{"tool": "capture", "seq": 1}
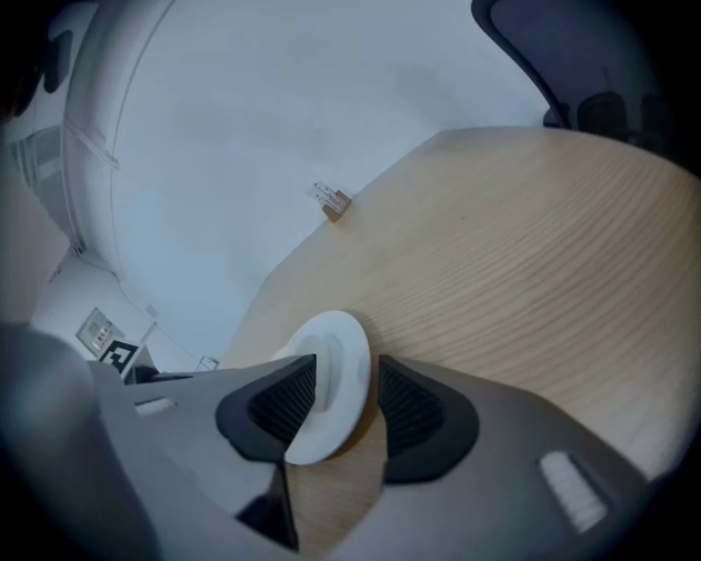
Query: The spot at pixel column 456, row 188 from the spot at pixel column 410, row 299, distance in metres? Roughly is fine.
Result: 0.18
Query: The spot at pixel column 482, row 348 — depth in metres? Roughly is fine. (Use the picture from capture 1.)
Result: 0.09
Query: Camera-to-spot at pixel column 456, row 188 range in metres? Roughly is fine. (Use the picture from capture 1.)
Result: 0.19
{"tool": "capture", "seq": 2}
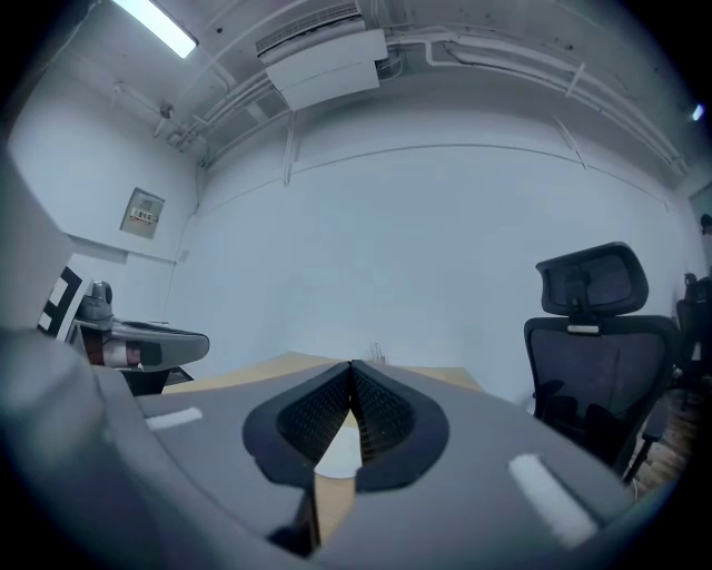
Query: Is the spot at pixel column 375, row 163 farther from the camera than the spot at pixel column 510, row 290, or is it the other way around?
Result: spot at pixel column 375, row 163
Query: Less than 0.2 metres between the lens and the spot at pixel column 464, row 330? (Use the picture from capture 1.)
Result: Yes
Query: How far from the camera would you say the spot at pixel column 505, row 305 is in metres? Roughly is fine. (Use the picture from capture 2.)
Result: 0.70
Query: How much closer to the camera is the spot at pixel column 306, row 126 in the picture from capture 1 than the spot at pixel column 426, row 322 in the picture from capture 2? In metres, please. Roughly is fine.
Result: 0.39
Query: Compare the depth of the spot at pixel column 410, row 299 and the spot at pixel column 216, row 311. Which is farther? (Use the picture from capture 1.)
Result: spot at pixel column 216, row 311
